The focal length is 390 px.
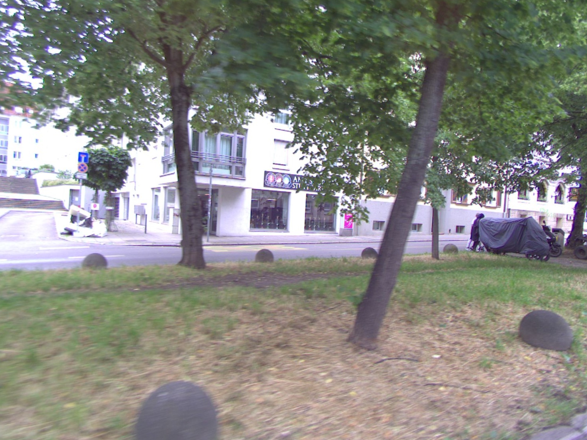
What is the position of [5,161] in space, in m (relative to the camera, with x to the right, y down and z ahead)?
(-56.12, -10.91, 73.30)

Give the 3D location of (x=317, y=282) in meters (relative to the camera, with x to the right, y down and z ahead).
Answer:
(0.38, 0.98, 6.47)

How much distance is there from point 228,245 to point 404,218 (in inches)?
462

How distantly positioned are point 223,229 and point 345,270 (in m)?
11.8

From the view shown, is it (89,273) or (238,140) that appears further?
(238,140)

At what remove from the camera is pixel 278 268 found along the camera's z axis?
8.03m

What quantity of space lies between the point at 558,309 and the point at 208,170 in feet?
44.1

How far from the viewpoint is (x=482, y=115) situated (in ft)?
19.8

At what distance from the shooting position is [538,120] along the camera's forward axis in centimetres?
584

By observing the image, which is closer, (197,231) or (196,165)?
(197,231)

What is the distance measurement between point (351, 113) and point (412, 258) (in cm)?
659

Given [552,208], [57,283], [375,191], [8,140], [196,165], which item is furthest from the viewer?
[8,140]

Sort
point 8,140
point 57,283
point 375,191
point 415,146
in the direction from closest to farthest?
point 415,146 → point 57,283 → point 375,191 → point 8,140

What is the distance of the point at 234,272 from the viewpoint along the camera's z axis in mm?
7380

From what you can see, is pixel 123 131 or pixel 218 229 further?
pixel 218 229

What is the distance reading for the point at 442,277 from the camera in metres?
7.54

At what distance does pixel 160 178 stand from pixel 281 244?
736 centimetres

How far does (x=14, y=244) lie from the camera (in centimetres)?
1286

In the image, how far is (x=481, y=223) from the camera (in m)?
15.0

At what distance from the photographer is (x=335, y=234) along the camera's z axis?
21774 mm

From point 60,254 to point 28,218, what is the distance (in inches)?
622

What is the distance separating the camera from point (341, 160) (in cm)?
908

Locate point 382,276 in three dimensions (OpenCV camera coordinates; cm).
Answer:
(85, 52, 385)
